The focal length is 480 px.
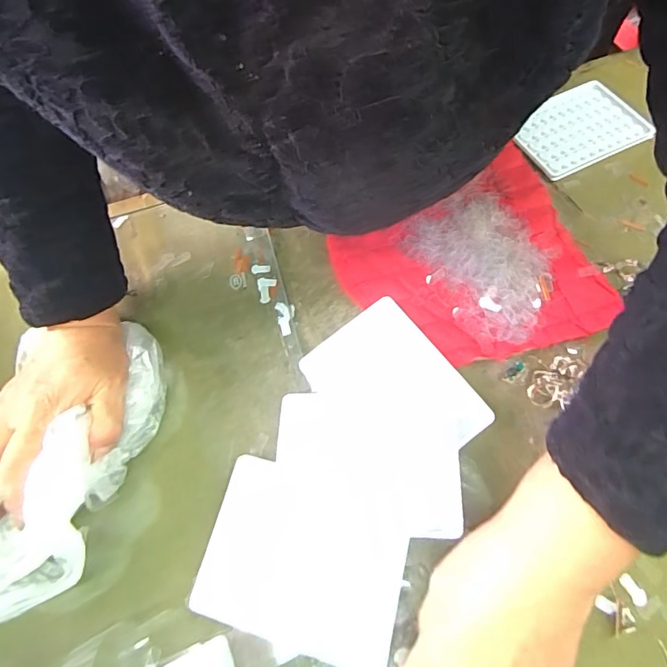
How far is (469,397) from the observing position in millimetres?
363

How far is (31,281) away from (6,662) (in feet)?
0.824

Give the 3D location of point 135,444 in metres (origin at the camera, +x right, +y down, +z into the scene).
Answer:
(-0.145, 0.078, 0.384)

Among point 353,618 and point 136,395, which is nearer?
point 353,618

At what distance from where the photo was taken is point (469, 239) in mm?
416

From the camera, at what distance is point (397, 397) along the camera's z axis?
0.375 m

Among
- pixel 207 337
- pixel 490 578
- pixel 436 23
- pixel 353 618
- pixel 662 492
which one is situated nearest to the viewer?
pixel 436 23

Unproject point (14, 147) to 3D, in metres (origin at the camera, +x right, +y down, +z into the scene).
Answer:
(-0.215, -0.129, 0.326)

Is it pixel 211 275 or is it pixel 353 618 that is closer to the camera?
pixel 353 618

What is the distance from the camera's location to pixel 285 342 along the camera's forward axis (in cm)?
41.4

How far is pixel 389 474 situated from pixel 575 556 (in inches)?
5.36

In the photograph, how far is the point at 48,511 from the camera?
0.340 metres

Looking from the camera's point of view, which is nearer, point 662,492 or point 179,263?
point 662,492

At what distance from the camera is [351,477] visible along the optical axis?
13.85 inches

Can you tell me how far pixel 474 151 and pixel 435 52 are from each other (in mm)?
53

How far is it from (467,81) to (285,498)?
291 millimetres

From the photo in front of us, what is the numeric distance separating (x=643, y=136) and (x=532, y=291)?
22.5 centimetres

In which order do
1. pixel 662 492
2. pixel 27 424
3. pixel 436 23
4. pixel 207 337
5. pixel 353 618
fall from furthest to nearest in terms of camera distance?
1. pixel 207 337
2. pixel 27 424
3. pixel 353 618
4. pixel 662 492
5. pixel 436 23

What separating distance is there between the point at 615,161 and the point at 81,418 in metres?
0.525

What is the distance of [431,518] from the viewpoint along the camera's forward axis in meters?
0.326

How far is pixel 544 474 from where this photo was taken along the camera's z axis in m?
0.246

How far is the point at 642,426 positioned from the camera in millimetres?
212

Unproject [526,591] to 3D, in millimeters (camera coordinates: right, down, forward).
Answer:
(93, 119, 239)
